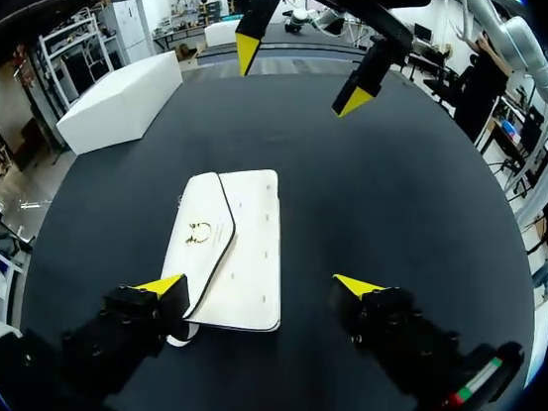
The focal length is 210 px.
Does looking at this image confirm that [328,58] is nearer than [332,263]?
No

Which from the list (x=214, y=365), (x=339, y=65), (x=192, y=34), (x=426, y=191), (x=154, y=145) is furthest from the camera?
(x=192, y=34)

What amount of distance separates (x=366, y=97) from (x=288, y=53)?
1077mm

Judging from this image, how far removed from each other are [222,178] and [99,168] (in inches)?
15.50

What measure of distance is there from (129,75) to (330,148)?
0.599m

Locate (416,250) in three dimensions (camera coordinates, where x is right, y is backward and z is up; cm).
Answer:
(22.8, -27.2, -7.0)

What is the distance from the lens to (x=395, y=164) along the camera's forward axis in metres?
0.375

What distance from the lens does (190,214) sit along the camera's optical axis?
246 millimetres

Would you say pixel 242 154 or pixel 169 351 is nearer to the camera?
pixel 169 351

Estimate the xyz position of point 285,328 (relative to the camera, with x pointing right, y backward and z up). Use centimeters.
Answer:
(1.7, -22.2, -14.7)

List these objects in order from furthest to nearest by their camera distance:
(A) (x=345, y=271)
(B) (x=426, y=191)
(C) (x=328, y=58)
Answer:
1. (C) (x=328, y=58)
2. (B) (x=426, y=191)
3. (A) (x=345, y=271)

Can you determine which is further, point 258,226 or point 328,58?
point 328,58

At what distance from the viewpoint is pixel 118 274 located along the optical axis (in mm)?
249

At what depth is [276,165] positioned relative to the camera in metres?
0.370

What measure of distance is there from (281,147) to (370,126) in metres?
0.240

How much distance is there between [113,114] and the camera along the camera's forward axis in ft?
1.208

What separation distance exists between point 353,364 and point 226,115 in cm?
55.3

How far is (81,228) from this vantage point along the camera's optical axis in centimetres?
29.4

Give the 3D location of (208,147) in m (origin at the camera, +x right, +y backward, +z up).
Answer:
(-0.134, -0.407, 0.121)

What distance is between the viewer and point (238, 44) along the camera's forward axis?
0.132 m

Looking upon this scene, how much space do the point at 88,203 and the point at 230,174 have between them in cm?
35.5

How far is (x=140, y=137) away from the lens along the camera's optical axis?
1.455 feet

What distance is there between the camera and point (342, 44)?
1091 mm
